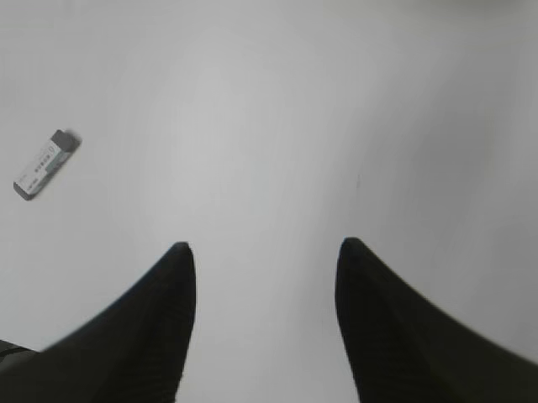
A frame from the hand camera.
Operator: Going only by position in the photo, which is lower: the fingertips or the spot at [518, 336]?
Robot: the spot at [518, 336]
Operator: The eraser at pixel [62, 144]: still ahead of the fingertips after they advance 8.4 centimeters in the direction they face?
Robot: yes
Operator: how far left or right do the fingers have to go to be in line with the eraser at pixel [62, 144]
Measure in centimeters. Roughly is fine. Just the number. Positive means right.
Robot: -15
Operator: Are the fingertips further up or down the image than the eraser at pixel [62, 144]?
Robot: down
